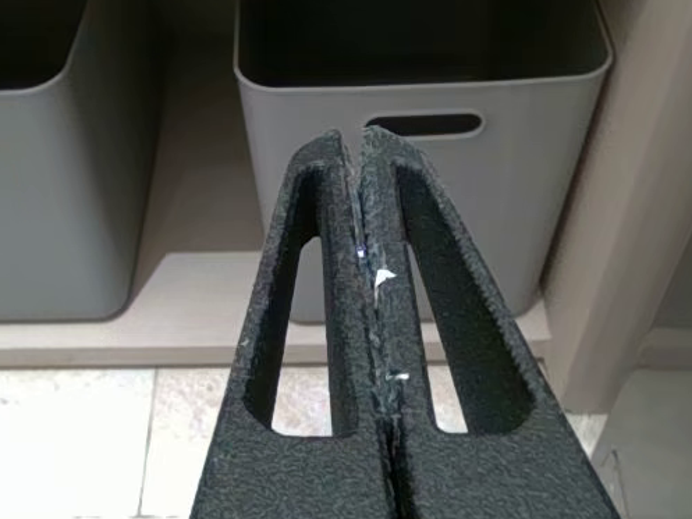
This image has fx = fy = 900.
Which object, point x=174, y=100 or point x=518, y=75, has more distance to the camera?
Point x=174, y=100
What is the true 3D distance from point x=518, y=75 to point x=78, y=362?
0.482 metres
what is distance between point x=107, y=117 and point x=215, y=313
0.219 metres
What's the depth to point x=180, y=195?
0.936 metres
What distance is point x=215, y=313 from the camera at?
0.851 metres
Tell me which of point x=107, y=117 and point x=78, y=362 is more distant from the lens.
Point x=78, y=362
